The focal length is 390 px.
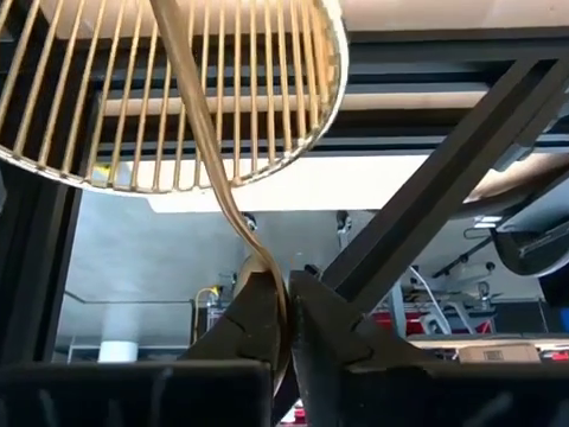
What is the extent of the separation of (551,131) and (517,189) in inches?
3.77

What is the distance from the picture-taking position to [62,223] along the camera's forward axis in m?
0.140

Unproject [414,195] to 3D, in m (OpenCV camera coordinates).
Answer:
(0.050, -0.007, 0.156)

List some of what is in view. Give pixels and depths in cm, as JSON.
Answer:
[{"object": "slim gold stem", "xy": [211, 166], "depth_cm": 10.0}]

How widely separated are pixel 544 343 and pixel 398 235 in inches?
101.93

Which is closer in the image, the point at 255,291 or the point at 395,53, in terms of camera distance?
the point at 255,291

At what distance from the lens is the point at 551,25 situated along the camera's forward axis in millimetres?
186

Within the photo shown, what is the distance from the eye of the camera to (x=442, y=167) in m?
0.160

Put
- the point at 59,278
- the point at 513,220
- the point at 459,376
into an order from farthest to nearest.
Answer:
the point at 513,220
the point at 59,278
the point at 459,376

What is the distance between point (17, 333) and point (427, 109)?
0.219m

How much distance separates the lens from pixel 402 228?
150mm

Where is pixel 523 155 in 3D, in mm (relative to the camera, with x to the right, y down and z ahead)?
(103, -25, 175)

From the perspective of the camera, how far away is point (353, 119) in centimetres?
21.7

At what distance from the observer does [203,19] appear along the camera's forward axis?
0.527ft

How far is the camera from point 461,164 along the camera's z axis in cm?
16.0

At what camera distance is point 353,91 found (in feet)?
0.608

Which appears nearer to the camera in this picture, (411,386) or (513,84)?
(411,386)
